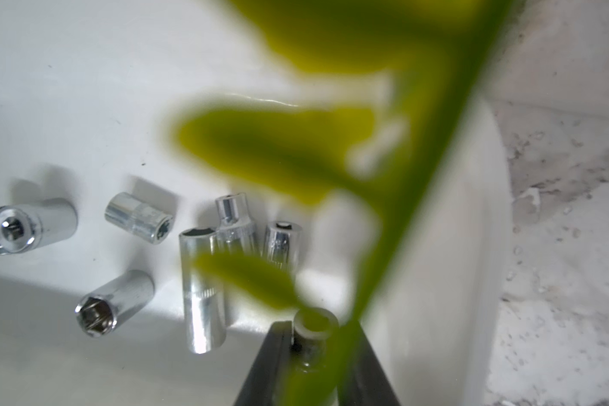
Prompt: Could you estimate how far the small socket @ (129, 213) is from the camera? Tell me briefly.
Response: The depth of the small socket @ (129, 213) is 125 mm.

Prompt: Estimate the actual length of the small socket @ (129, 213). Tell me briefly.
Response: Lengthwise, the small socket @ (129, 213) comes in at around 28 mm.

